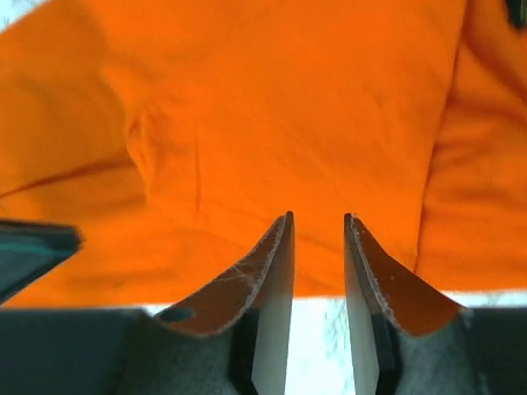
fingertips to the orange cloth seen at [304, 50], forward component along the gripper's pointing direction only? Round it.
Answer: 10 cm
